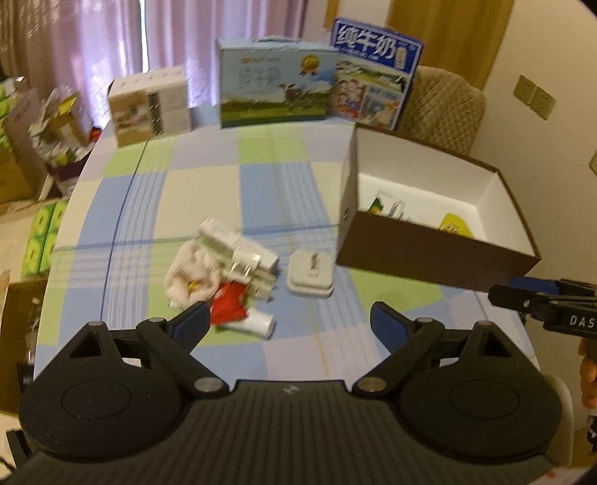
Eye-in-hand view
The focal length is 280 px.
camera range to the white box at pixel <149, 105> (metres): 0.488
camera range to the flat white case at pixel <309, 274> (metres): 0.363
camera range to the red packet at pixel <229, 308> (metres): 0.309
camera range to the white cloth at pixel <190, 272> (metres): 0.307
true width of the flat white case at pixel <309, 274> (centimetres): 6.3
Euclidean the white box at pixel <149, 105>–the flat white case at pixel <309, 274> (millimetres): 480
